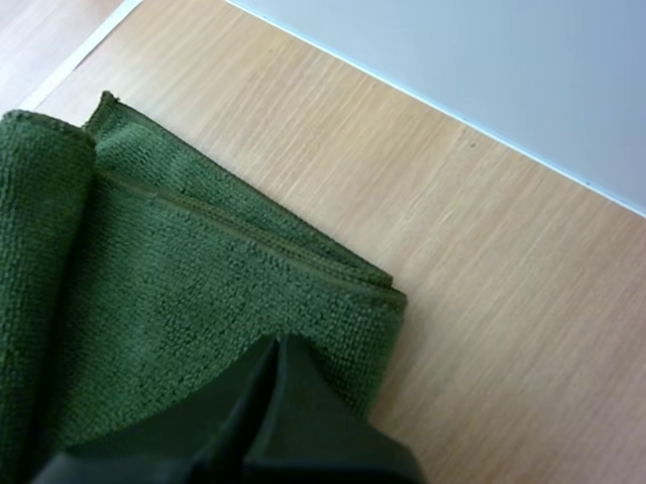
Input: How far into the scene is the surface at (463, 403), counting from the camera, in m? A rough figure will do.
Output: Somewhere near 0.12 m.
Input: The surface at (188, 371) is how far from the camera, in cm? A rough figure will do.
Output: Estimated at 13 cm.
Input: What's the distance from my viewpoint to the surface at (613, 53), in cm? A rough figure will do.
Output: Maybe 14 cm.
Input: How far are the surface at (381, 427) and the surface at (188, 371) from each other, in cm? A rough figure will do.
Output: Somewhere around 7 cm.
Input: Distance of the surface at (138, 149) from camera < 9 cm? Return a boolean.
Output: false
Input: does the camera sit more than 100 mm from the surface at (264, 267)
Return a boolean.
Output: true
